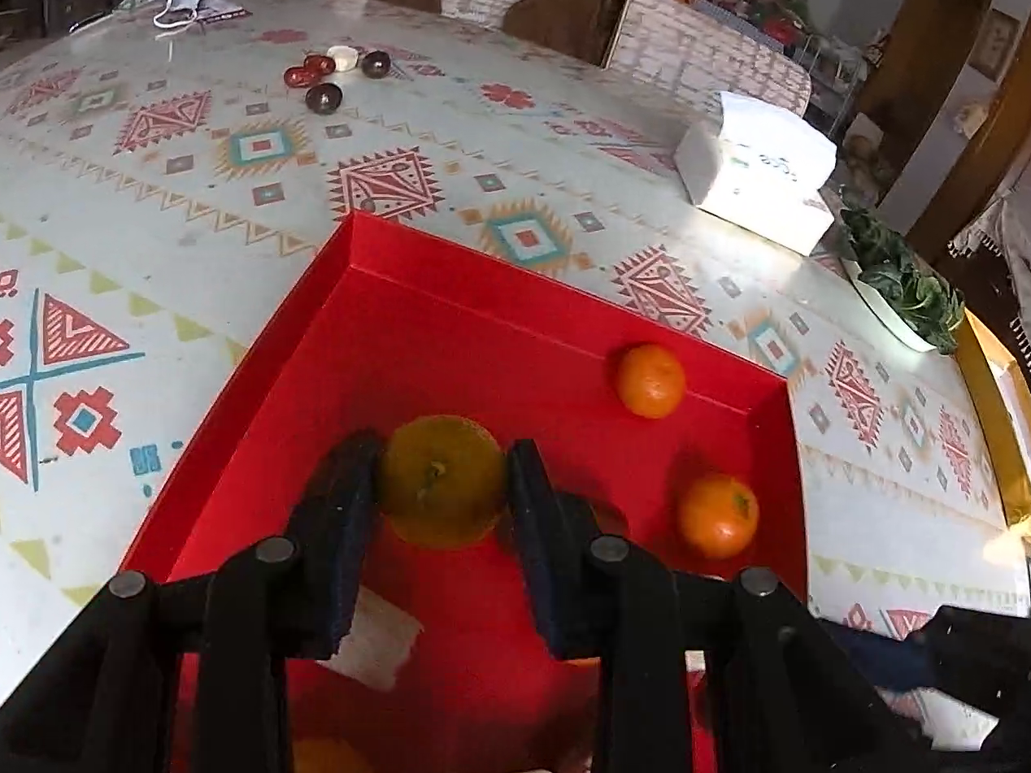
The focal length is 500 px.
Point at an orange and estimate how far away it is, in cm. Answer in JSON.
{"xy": [440, 479], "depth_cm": 10.7}
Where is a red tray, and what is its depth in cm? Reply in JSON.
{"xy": [364, 296], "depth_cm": 22.9}
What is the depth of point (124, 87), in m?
0.331
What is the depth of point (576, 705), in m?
0.130
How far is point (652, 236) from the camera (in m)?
0.326
